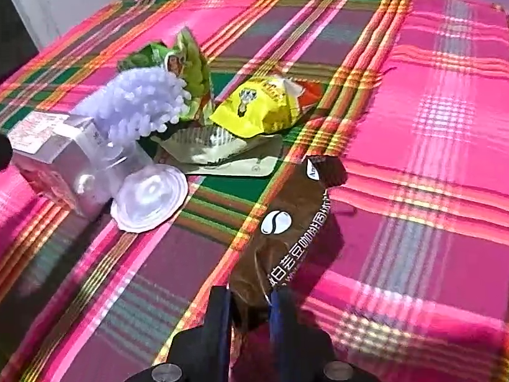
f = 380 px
Along the image's vertical axis, the brown snack wrapper is displaced from the flat beige packet at [225, 153] in this direction: down.
the brown snack wrapper is the destination; in depth from the camera, the green packet at [181, 60] goes closer
Since the green packet at [181, 60] won't move, the yellow packet at [259, 104] must go to the left in the image to meet it.
The green packet at [181, 60] sits, compared with the brown snack wrapper, to the left in the photo.
Against the brown snack wrapper, in depth from the camera, the flat beige packet at [225, 153] is farther.
In this shot, the vertical image direction of the green packet at [181, 60] with respect to the flat beige packet at [225, 153] is up.
